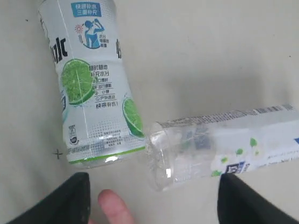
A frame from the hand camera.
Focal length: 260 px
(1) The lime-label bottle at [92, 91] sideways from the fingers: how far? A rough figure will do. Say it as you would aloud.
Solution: Five centimetres to the left
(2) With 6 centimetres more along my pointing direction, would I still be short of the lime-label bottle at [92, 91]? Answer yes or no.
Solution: Yes
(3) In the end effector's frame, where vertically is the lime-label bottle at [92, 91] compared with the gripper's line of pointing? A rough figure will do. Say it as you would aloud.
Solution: Two centimetres up
